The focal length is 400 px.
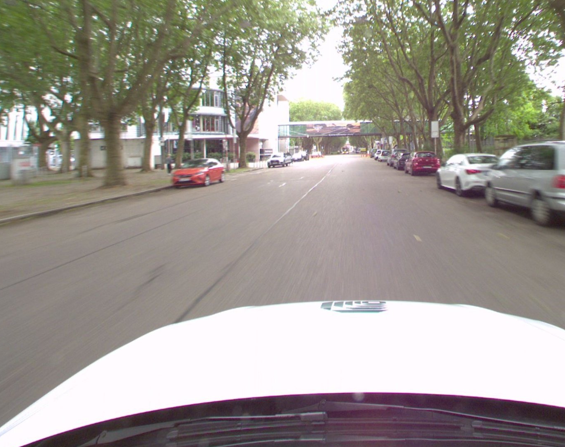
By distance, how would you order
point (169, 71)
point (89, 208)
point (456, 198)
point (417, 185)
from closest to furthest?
point (456, 198) < point (89, 208) < point (417, 185) < point (169, 71)

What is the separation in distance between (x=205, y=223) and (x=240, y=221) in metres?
0.85

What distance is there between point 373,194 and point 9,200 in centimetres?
1359

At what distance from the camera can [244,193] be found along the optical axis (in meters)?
16.1

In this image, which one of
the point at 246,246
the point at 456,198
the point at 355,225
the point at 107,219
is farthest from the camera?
the point at 456,198

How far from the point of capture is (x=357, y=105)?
5042cm

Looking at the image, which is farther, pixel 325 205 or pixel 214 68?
pixel 214 68

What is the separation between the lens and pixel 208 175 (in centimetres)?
2173

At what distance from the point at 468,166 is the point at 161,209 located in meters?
9.58

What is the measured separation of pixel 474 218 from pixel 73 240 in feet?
26.9

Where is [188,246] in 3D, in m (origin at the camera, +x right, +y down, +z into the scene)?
(-1.49, 0.33, 7.20)

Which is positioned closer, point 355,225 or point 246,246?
point 246,246

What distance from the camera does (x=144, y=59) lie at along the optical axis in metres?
18.8

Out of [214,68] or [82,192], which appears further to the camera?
[214,68]

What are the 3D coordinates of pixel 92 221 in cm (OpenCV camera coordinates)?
(-467, -17, 1123)

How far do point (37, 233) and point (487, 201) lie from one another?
10840 millimetres

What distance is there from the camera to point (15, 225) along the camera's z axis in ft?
38.1

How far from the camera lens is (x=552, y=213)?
7176mm

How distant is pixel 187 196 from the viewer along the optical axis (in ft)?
53.0

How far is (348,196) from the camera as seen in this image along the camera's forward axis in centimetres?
1344

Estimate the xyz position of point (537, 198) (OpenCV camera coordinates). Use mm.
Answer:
(5210, -450, 7532)

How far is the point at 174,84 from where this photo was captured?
149 feet

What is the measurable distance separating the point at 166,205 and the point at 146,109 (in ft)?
79.6
